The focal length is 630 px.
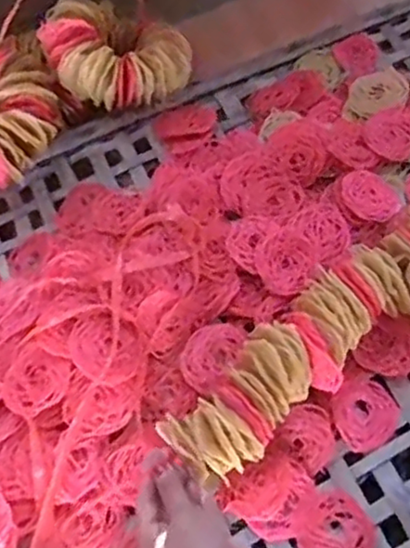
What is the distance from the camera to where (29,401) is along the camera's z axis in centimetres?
63.5

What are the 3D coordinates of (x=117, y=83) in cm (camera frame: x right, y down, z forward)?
(-10.5, -23.1, 76.0)

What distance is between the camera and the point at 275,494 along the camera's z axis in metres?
0.601

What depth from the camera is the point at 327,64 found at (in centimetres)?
78.1

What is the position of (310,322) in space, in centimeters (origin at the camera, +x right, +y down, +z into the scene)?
(9.9, 4.4, 58.7)

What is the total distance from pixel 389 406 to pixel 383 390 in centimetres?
1.5

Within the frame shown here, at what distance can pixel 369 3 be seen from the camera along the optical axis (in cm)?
85.3

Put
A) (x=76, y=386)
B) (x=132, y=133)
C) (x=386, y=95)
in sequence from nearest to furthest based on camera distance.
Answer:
1. (x=76, y=386)
2. (x=386, y=95)
3. (x=132, y=133)

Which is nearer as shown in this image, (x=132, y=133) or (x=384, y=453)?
(x=384, y=453)

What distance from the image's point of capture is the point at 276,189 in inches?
27.58

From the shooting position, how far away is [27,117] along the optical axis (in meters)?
0.732

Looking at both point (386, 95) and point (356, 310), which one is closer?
point (356, 310)

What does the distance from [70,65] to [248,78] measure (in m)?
0.227

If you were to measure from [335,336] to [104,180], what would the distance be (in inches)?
14.11

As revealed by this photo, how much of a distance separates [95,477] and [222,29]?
627mm

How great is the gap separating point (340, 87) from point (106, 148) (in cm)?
30.5

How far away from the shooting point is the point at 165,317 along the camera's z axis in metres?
0.656

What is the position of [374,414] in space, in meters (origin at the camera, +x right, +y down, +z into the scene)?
(0.164, 0.134, 0.612)

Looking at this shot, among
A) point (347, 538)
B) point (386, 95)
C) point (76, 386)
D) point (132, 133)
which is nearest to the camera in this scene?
point (347, 538)

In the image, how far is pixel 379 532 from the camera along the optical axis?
0.578 m

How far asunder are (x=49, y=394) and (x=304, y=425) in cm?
24.1

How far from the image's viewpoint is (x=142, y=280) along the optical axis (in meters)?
0.660

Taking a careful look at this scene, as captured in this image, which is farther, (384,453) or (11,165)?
(11,165)
